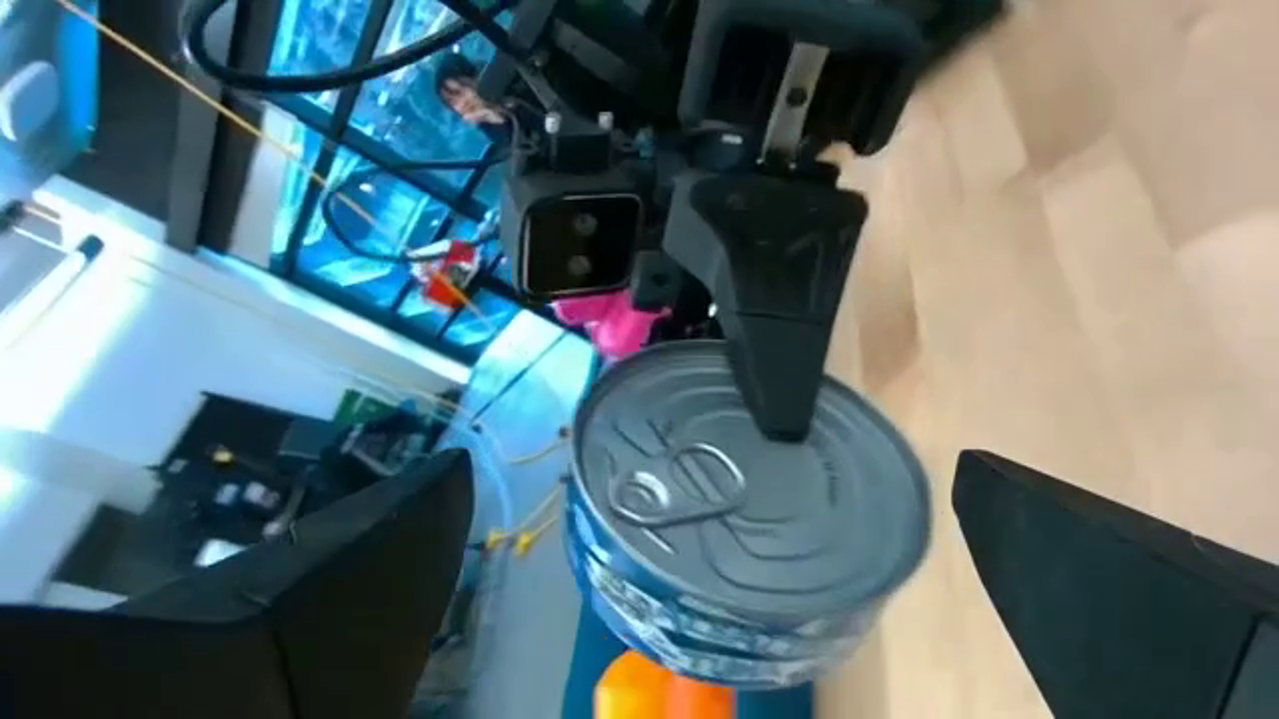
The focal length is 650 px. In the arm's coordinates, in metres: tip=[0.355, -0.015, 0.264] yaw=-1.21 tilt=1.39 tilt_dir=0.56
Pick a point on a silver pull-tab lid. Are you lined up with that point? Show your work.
Silver pull-tab lid: at (722, 490)
Spot straight below the gripper: (862, 584)
Error right in the image ≈ -0.014 m
Error up in the image ≈ 0.021 m
Image right, in the arm's axes = (cos(yaw), sin(yaw)) = (cos(-1.21), sin(-1.21)) = (0.353, -0.936)
Image up, in the arm's axes = (-sin(yaw), cos(yaw)) = (0.936, 0.353)
Move = error right · image right + error up · image up = -0.014 · (0.353, -0.936) + 0.021 · (0.936, 0.353) = (0.015, 0.021) m
New position = tip + move = (0.355, -0.015) + (0.015, 0.021) = (0.370, 0.006) m
Distance to move = √(0.015² + 0.021²) = 0.026 m
Lined up (within 0.02 m)? 0.026 ≥ 0.02, so no
